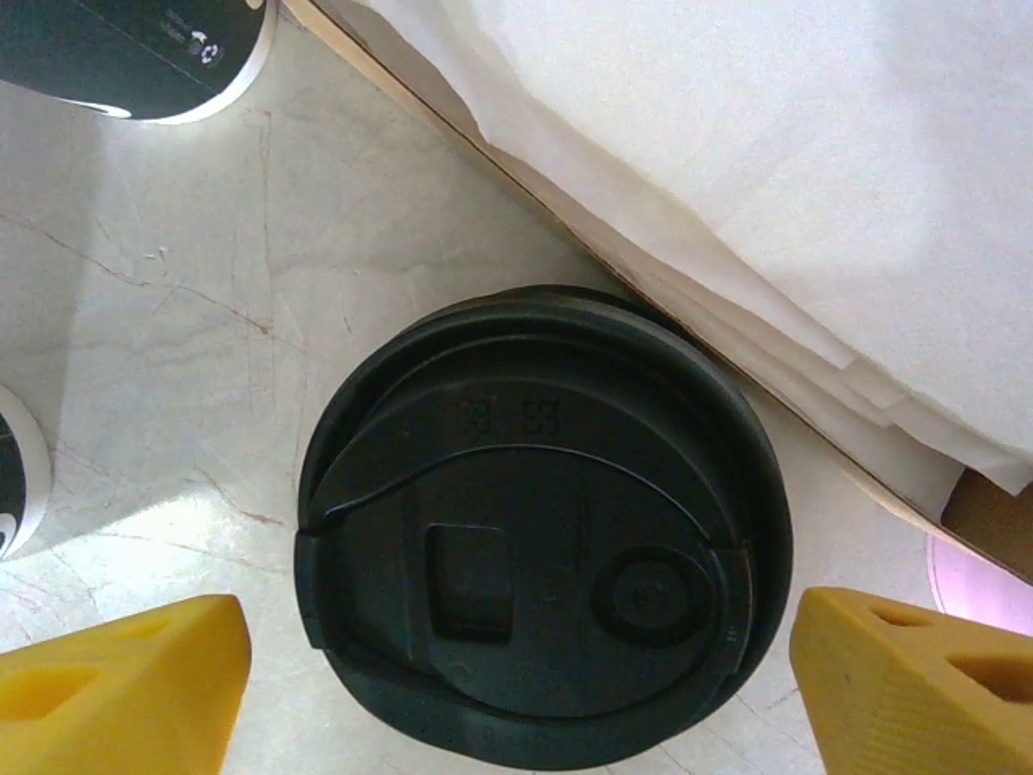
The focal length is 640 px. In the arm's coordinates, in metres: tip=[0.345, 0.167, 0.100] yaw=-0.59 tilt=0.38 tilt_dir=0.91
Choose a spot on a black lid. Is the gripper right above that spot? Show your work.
Black lid: at (543, 552)
Going straight down, the gripper lands at: (517, 603)
Gap right in the image ~ 0.004 m
Gap up in the image ~ 0.009 m
Image right, in the arm's axes = (cos(yaw), sin(yaw)) = (cos(-0.59), sin(-0.59)) = (0.831, -0.556)
Image up, in the arm's axes = (-sin(yaw), cos(yaw)) = (0.556, 0.831)
Move = gap right * image right + gap up * image up = 0.004 * (0.831, -0.556) + 0.009 * (0.556, 0.831) = (0.008, 0.005) m
New position = tip + move = (0.345, 0.167) + (0.008, 0.005) = (0.353, 0.172) m
Length of the move = sqrt(0.008**2 + 0.005**2) = 0.009 m
Lined up (within 0.02 m)? 0.009 < 0.02, so yes
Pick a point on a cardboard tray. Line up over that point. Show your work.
Cardboard tray: at (985, 520)
Going straight down, the gripper lands at: (517, 603)
Gap right in the image ~ 0.105 m
Gap up in the image ~ 0.001 m
Image right, in the arm's axes = (cos(yaw), sin(yaw)) = (cos(-0.59), sin(-0.59)) = (0.831, -0.556)
Image up, in the arm's axes = (-sin(yaw), cos(yaw)) = (0.556, 0.831)
Move = gap right * image right + gap up * image up = 0.105 * (0.831, -0.556) + 0.001 * (0.556, 0.831) = (0.088, -0.058) m
New position = tip + move = (0.345, 0.167) + (0.088, -0.058) = (0.433, 0.109) m
Length of the move = sqrt(0.088**2 + (-0.058)**2) = 0.105 m
Lined up to begin with (within 0.02 m)? 0.105 >= 0.02, so no
